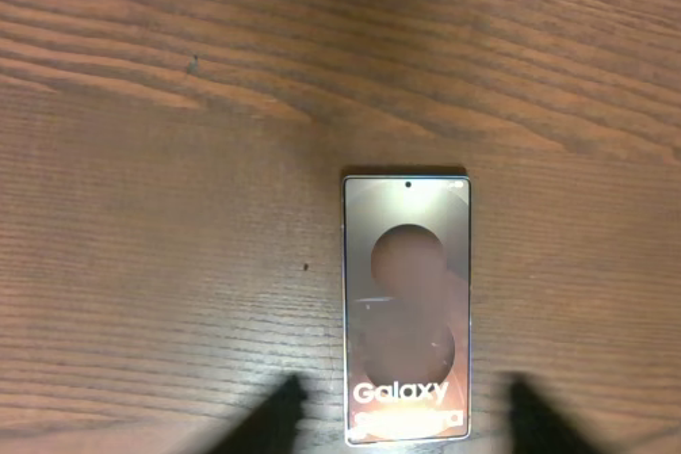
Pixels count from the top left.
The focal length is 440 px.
Input: What is the real-world size of the phone located at (408, 366) at its longest? I need it in mm. Answer in a sentence.
Output: The length of the phone located at (408, 366) is about 160mm.
Input: Planning a pinch grasp on the phone located at (408, 366): how wide is it? I need it in mm. Answer in a sentence.
Output: The width across the phone located at (408, 366) works out to 75mm.
